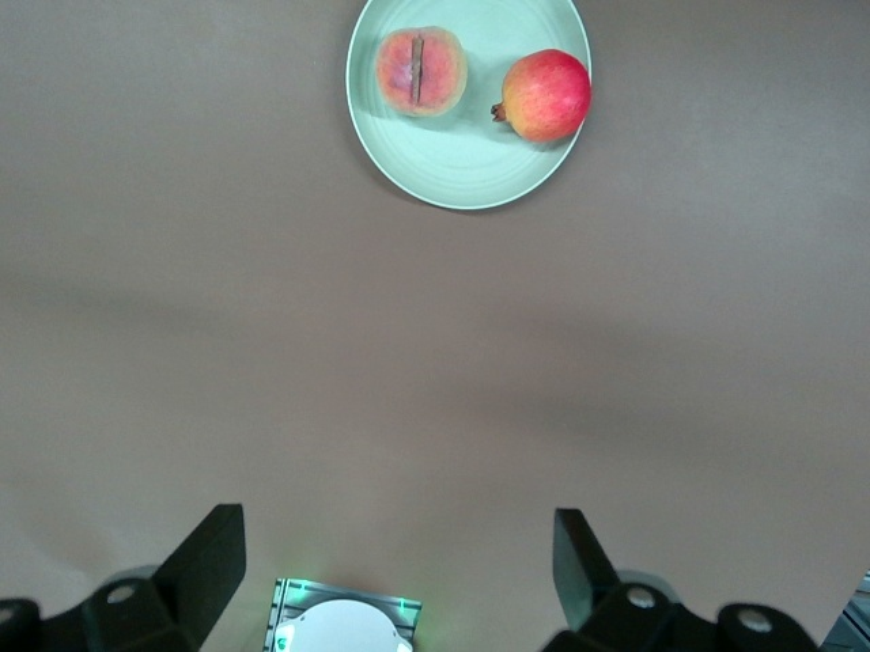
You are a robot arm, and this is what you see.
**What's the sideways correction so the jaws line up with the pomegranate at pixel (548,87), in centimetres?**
Right 10.6cm.

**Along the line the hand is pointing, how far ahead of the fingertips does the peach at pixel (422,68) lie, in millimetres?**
299mm.

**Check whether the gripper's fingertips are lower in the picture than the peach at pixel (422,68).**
Yes.

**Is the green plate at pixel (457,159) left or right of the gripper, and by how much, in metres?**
Right 0.033m.

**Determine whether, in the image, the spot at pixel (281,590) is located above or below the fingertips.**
Below.

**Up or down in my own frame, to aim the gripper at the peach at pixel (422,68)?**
Up.

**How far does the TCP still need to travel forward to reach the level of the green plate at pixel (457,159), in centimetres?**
38.3cm.

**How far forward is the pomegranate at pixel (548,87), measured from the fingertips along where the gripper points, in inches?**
11.9in.

